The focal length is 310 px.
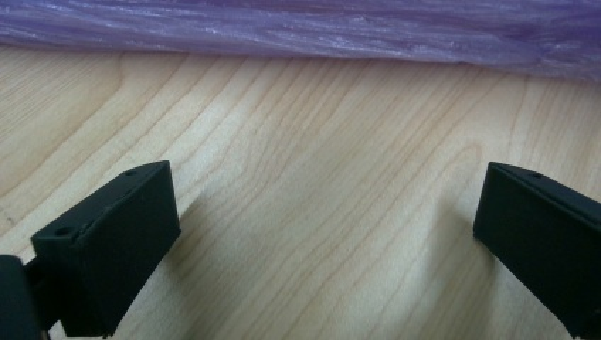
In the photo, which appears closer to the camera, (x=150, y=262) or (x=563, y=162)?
(x=150, y=262)

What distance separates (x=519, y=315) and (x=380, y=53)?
0.101 metres

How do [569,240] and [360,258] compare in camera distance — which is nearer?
[569,240]

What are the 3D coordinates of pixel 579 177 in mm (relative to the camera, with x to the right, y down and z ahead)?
(95, 3, 104)

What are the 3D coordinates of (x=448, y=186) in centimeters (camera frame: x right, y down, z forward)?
(4.9, 0.5, 10.2)

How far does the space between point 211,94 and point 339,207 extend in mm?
65

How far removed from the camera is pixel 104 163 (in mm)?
106

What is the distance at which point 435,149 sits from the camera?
108mm

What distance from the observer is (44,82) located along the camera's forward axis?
12.0cm

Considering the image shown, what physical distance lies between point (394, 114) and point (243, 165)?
0.059 meters

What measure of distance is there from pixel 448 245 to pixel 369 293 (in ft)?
0.096

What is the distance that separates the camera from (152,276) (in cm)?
9.1

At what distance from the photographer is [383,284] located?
90mm

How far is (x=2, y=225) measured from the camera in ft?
0.317

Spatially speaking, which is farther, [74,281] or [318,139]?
[318,139]

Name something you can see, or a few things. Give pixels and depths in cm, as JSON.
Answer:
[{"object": "bag", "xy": [305, 29], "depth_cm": 12.8}]

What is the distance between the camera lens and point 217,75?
12.2 cm

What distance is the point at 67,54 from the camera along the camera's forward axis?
126 millimetres
